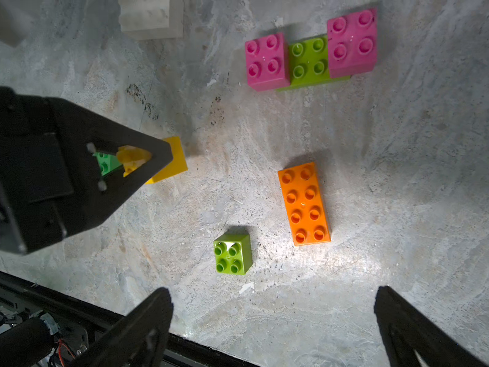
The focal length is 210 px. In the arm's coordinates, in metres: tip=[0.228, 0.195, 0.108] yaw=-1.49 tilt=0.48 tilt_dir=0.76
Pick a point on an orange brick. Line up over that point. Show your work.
Orange brick: at (303, 204)
Where the gripper would land: (303, 234)
Gap right in the image ≈ -0.001 m
Gap up in the image ≈ 0.024 m
Image right, in the arm's axes = (cos(yaw), sin(yaw)) = (cos(-1.49), sin(-1.49)) = (0.081, -0.997)
Image up, in the arm's axes = (-sin(yaw), cos(yaw)) = (0.997, 0.081)
Move = gap right · image right + gap up · image up = -0.001 · (0.081, -0.997) + 0.024 · (0.997, 0.081) = (0.024, 0.003) m
Goal = tip + move = (0.228, 0.195) + (0.024, 0.003) = (0.252, 0.198) m
Distance to move = √(0.024² + 0.003²) = 0.024 m
Lined up to begin with (within 0.02 m)? 0.024 ≥ 0.02, so no
